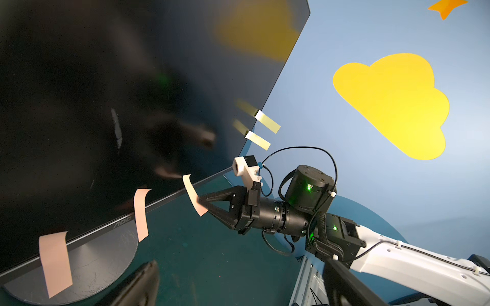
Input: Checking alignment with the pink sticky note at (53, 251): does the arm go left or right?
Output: left
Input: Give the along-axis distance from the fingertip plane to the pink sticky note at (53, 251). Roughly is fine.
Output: about 52 mm
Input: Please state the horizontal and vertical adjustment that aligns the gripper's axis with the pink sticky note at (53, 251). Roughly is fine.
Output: 185 mm to the left, 57 mm down
